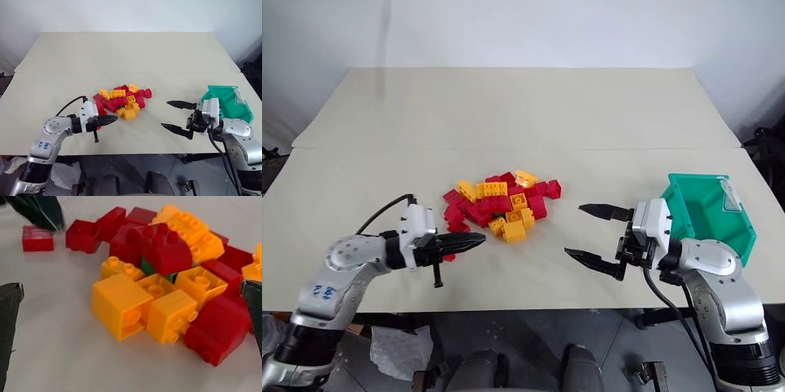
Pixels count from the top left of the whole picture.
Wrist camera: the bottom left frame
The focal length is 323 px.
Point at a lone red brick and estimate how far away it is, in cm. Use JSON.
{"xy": [37, 237], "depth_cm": 31.1}
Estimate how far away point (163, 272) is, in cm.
25.8
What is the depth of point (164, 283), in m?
0.262
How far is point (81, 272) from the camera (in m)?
0.299
